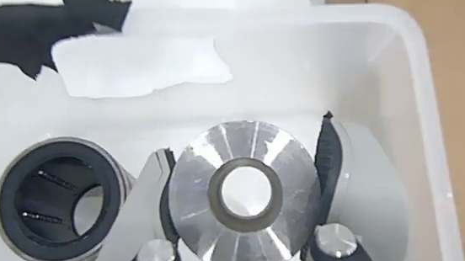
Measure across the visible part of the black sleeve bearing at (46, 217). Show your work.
Physical span ≈ 5.1 cm
Edge pixels: (23, 259), (90, 142)
Apparent span = √((90 - 23)² + (259 - 142)²) = 135 px
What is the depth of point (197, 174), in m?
0.109
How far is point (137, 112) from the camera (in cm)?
22.5
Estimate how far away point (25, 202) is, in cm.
16.4
